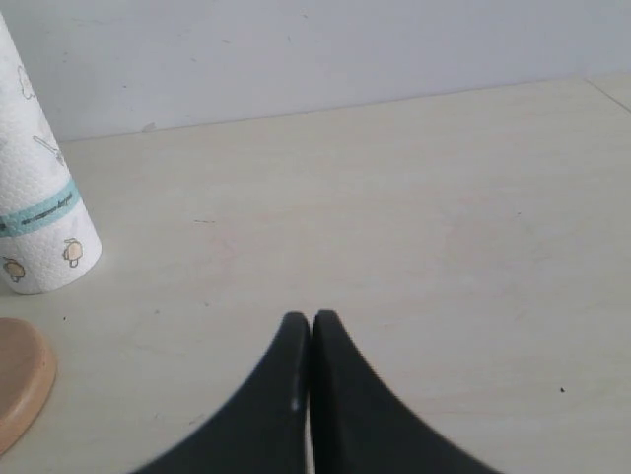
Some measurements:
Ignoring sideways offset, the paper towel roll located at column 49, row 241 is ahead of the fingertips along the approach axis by 27 cm.
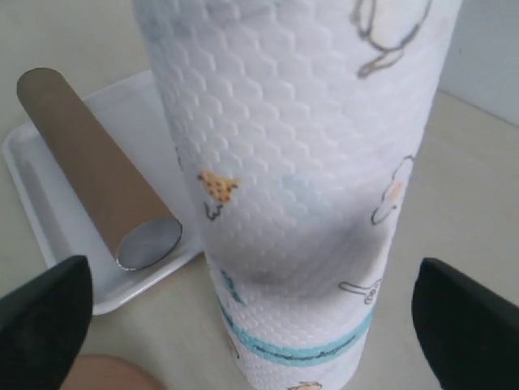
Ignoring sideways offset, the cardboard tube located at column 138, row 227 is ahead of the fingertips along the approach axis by 14 cm.
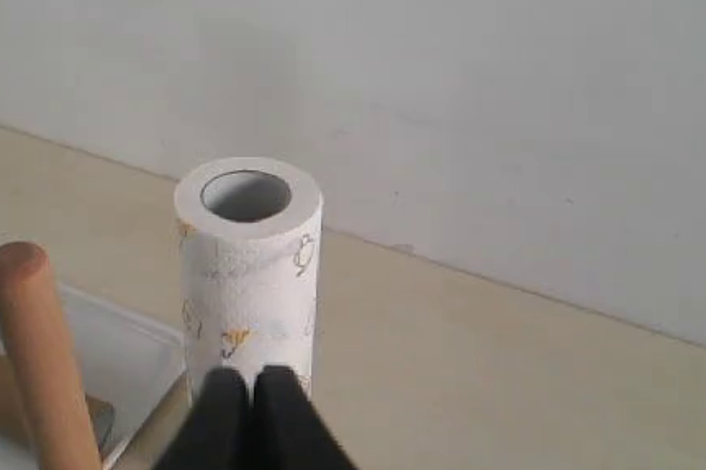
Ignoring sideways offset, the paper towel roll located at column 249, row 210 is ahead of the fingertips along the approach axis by 35 cm.
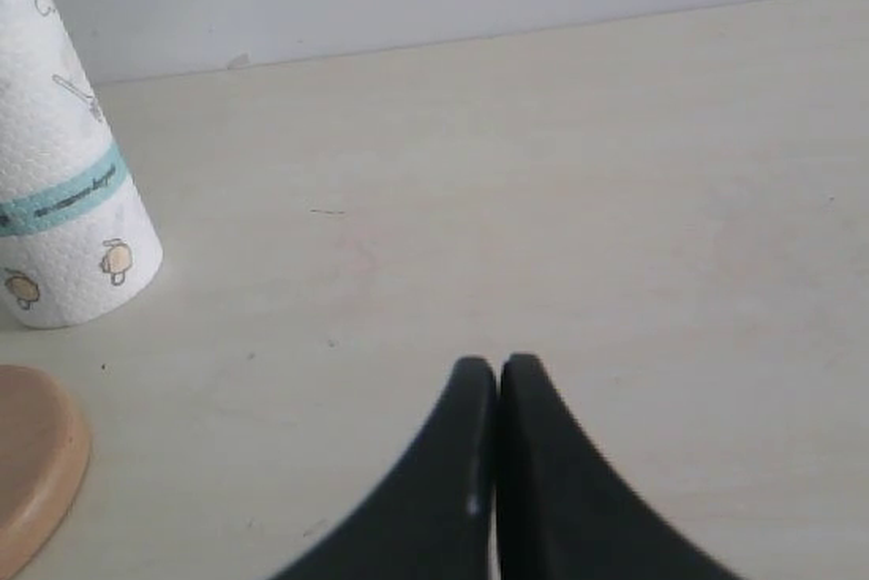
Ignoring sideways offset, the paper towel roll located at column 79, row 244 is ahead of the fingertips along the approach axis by 27 cm.
